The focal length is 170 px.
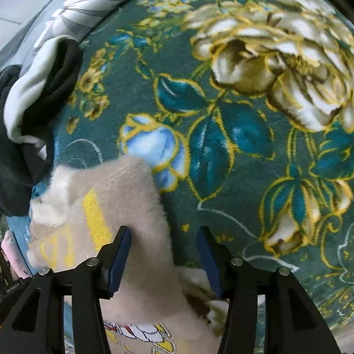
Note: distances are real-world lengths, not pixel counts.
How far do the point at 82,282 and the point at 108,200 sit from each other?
8.4 centimetres

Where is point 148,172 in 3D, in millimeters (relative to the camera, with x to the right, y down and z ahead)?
(-24, -4, 145)

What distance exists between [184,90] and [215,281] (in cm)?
14.8

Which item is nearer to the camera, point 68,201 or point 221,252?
point 221,252

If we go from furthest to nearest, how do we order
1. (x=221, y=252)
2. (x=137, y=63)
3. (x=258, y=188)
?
1. (x=137, y=63)
2. (x=258, y=188)
3. (x=221, y=252)

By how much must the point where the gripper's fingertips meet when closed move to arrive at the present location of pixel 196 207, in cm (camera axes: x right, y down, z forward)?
(2.7, -1.8, 1.5)

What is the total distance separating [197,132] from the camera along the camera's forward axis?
13.7 cm

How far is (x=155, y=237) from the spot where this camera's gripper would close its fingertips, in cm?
1.2

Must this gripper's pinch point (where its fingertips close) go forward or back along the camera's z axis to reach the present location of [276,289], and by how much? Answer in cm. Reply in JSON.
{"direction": "back", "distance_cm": 7.2}

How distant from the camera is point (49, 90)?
165mm

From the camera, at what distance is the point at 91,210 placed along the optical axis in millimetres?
137

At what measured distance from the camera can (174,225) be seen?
0.489ft

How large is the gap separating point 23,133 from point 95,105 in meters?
0.137

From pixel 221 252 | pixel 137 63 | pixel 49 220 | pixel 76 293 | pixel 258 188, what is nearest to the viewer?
pixel 76 293

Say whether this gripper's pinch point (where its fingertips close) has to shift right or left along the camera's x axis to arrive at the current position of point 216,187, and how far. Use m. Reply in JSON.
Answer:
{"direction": "right", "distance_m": 0.043}

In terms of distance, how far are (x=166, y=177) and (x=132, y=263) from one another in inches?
3.20

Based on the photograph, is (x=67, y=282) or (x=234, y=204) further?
(x=234, y=204)

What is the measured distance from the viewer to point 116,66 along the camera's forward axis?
0.532 ft

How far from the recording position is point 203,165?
0.451 feet

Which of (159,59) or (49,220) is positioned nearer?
(159,59)

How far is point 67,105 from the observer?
0.197 meters

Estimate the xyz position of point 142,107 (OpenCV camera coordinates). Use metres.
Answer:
(-0.032, -0.069, 0.154)

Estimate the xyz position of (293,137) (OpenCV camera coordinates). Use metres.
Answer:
(0.095, -0.034, 0.109)

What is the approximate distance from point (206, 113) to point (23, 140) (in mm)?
264

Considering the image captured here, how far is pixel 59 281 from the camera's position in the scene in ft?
0.181

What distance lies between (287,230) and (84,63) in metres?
0.324

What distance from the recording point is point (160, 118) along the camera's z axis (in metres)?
0.148
